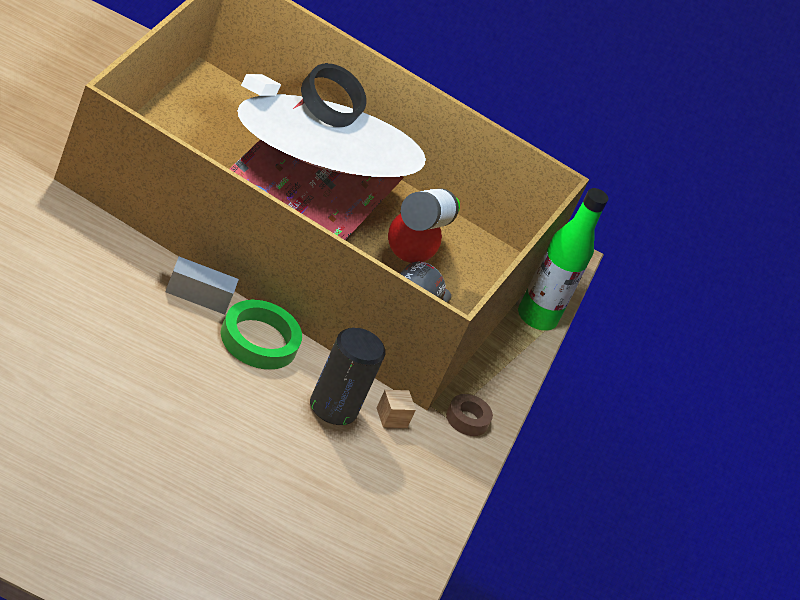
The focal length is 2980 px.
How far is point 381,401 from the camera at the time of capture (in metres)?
3.91

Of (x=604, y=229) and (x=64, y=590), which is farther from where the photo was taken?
(x=604, y=229)

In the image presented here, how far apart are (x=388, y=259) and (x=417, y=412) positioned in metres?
0.29

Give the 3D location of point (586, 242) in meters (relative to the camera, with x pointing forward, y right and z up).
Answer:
(4.058, 0.254, 0.078)

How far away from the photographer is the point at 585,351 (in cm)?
557.5

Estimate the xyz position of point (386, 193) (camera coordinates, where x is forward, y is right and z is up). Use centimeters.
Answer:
(416.4, -1.9, 14.9)

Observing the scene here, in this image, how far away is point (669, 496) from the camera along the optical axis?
17.588 feet

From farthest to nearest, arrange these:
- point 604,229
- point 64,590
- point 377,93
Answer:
point 604,229 > point 377,93 > point 64,590

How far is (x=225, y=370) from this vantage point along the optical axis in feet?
12.75

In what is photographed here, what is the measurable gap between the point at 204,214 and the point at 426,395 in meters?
0.38

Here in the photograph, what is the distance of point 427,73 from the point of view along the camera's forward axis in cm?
604.1

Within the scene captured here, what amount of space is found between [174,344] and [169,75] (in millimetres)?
525

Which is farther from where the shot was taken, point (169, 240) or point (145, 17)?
point (145, 17)

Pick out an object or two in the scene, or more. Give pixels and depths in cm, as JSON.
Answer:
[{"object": "block", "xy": [261, 84], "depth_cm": 408.7}]

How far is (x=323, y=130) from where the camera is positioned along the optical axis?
4134mm

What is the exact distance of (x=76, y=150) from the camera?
13.129ft

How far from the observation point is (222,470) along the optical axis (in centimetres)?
375.2

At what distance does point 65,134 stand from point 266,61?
0.34 m
